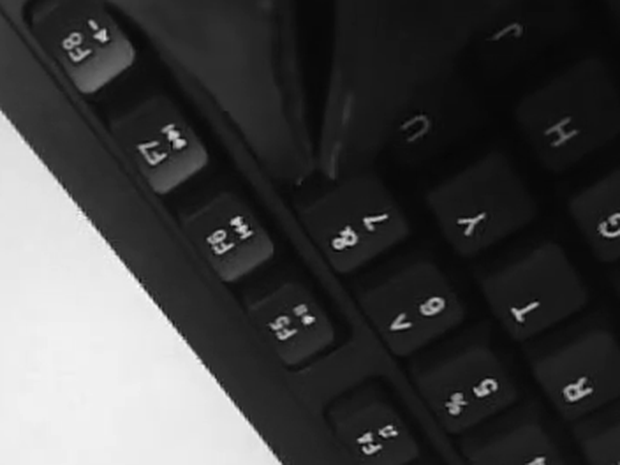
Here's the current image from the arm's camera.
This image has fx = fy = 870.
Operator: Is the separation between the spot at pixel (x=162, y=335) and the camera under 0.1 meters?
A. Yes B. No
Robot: B
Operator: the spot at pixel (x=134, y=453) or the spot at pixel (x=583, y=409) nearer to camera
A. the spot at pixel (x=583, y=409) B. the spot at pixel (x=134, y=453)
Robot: A
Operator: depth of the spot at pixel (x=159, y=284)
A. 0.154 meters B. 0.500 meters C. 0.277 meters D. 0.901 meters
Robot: A
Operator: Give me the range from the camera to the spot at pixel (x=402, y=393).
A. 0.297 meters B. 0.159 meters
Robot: B
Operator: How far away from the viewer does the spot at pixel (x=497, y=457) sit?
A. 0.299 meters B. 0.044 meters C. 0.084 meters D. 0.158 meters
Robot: D
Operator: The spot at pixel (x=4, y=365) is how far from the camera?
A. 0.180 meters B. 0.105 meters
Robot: A
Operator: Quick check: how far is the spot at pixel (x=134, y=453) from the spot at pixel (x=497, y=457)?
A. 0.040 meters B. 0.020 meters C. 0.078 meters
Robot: C
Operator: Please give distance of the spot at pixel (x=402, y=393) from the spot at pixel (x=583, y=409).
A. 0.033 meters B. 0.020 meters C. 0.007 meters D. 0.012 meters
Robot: A
